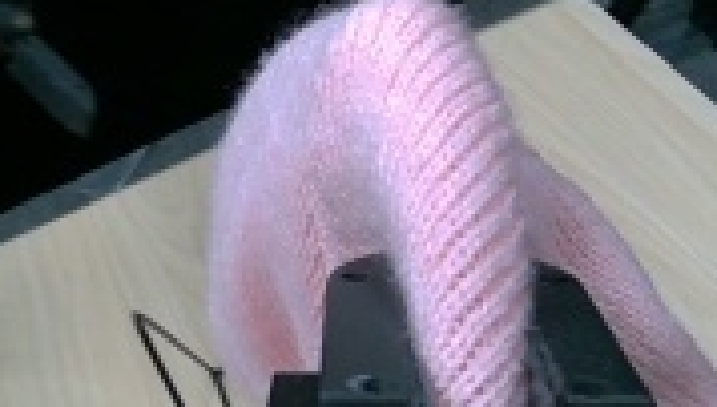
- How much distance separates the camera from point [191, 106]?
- 52.5 inches
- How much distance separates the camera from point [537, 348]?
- 3.4 inches
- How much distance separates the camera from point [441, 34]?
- 3.8 inches
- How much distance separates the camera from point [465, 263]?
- 3.4 inches
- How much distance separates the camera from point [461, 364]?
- 3.3 inches
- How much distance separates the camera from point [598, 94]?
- 24.0 inches
